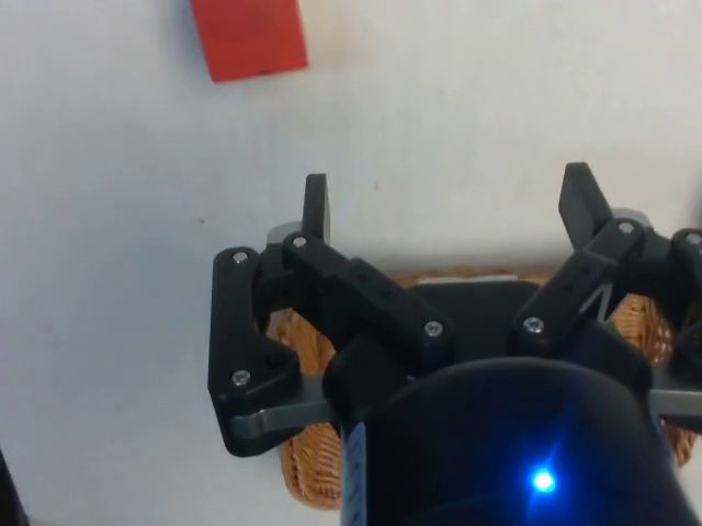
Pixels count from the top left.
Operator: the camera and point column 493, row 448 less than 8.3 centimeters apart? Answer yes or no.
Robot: no
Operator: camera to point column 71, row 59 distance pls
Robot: 36.7 centimeters
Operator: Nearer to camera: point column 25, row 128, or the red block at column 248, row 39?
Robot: the red block at column 248, row 39
